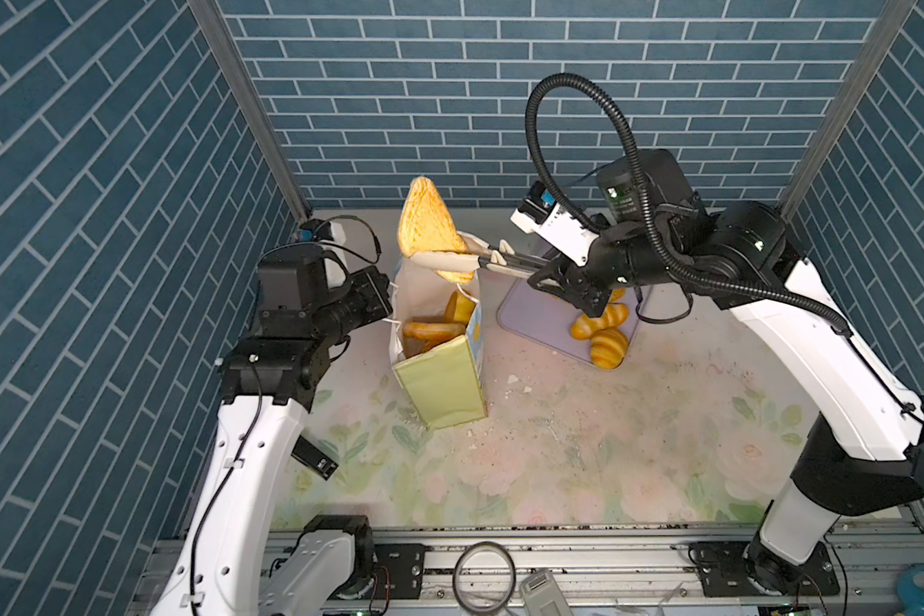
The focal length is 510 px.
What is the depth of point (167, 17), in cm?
82.7
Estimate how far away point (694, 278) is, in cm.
41.8
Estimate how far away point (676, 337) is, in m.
1.022
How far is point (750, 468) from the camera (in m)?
0.860
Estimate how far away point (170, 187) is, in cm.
82.2
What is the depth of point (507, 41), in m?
0.958
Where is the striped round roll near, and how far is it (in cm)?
(608, 346), 95.1 cm
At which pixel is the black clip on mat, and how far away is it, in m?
(305, 452), 0.841 m
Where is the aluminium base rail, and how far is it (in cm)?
(618, 587), 73.9 cm
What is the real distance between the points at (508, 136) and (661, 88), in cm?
33.5
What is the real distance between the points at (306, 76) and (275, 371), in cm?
74.2
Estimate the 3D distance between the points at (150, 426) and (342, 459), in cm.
28.6
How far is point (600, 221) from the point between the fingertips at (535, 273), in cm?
10.9
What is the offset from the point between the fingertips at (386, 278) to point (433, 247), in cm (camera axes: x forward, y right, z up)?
-9.2, 8.6, 4.4
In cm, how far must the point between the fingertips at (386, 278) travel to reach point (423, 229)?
14.3
